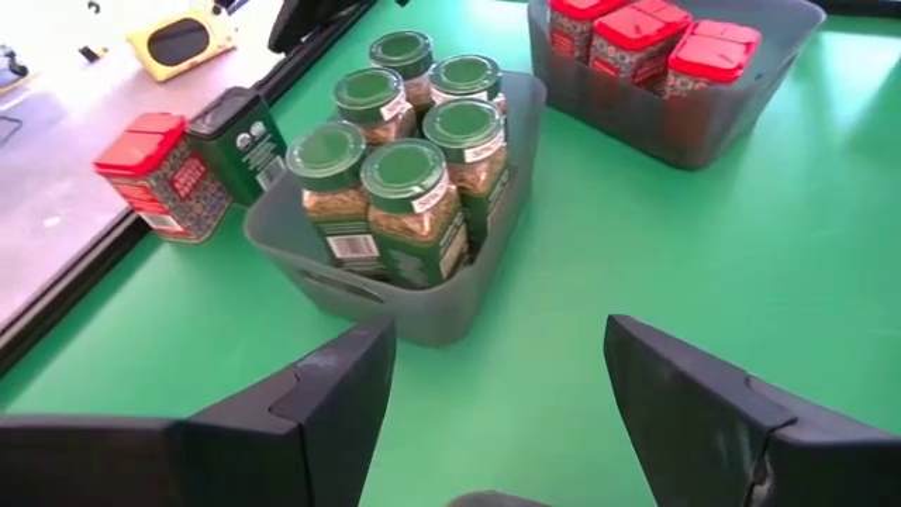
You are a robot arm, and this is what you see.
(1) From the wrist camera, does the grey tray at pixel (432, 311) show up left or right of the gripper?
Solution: left
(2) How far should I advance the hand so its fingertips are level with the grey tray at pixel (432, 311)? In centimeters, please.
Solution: roughly 12.5 cm
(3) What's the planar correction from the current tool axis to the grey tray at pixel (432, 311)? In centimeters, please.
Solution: left by 2.2 cm, down by 5.6 cm
